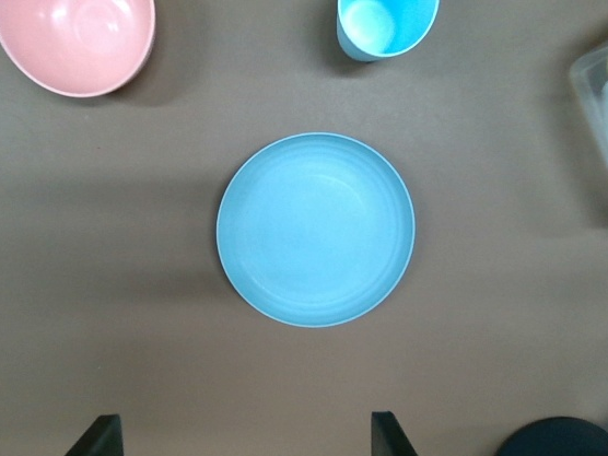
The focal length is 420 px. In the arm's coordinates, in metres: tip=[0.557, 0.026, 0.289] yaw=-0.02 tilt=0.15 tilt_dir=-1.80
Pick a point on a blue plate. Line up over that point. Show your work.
Blue plate: at (315, 230)
Going straight down, the gripper lands at: (271, 247)
Gap right in the image ~ 0.047 m
Gap up in the image ~ 0.018 m
Image right, in the arm's axes = (cos(yaw), sin(yaw)) = (cos(-0.02), sin(-0.02)) = (1.000, -0.020)
Image up, in the arm's axes = (-sin(yaw), cos(yaw)) = (0.020, 1.000)
Move = gap right * image right + gap up * image up = 0.047 * (1.000, -0.020) + 0.018 * (0.020, 1.000) = (0.047, 0.017) m
New position = tip + move = (0.557, 0.026) + (0.047, 0.017) = (0.604, 0.043) m
Length of the move = sqrt(0.047**2 + 0.017**2) = 0.050 m
Lined up already (within 0.02 m)? 0.050 >= 0.02, so no
